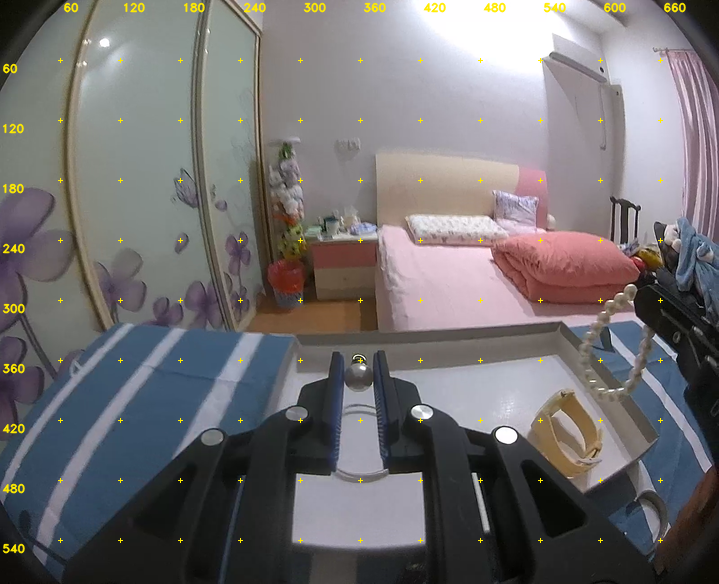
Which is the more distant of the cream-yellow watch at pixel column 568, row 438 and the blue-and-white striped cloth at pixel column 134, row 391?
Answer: blue-and-white striped cloth
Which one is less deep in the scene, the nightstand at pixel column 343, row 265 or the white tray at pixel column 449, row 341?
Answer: white tray
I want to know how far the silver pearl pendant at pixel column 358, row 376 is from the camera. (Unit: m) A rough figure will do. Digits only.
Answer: 0.12
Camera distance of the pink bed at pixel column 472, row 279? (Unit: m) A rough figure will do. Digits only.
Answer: 1.21
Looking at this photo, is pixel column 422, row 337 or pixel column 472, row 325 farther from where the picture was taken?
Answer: pixel column 472, row 325
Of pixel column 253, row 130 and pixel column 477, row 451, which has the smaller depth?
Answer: pixel column 477, row 451
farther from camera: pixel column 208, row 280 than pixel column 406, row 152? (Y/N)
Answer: N
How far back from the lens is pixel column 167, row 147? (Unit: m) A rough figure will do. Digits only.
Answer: 0.85
